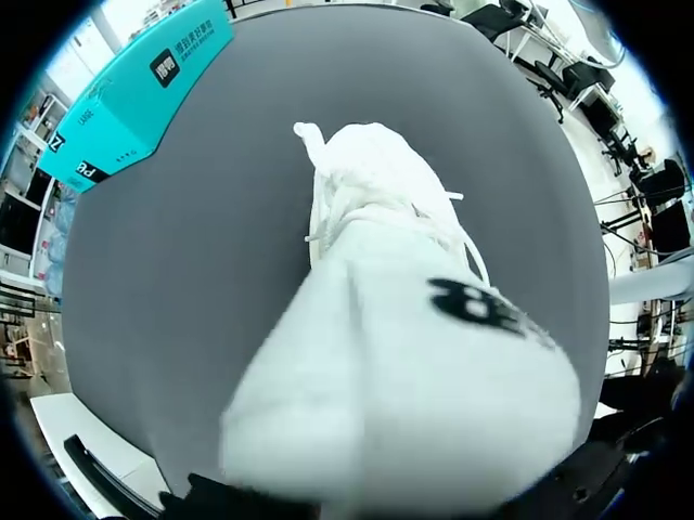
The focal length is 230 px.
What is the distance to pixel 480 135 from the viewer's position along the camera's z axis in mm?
205

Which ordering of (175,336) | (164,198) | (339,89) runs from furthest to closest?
(339,89) > (164,198) > (175,336)

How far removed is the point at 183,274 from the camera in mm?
174

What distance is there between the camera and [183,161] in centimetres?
19.8

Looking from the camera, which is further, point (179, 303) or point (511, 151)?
point (511, 151)

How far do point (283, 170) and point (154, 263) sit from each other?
16.5cm

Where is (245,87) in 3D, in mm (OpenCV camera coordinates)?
(-136, -247, 222)

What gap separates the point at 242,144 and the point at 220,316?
0.17m

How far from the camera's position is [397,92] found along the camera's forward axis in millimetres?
215

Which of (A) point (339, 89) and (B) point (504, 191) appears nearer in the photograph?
(B) point (504, 191)

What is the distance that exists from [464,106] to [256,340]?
0.35 meters

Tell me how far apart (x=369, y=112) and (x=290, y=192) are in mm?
128

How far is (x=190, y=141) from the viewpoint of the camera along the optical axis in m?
0.20

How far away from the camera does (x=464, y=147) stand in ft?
0.66

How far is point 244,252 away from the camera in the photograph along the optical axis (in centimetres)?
17.8

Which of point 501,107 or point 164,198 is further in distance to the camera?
point 501,107

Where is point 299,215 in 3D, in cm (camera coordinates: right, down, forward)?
(-3.7, -4.2, 18.4)

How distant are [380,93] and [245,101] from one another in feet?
0.55

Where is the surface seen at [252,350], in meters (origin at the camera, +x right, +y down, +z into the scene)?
(-0.074, 0.067, 0.164)

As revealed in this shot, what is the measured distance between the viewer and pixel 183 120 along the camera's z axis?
21.3 centimetres

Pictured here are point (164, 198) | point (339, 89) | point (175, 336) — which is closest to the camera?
point (175, 336)

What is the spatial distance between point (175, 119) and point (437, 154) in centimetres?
36.0

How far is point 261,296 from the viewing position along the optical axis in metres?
0.17
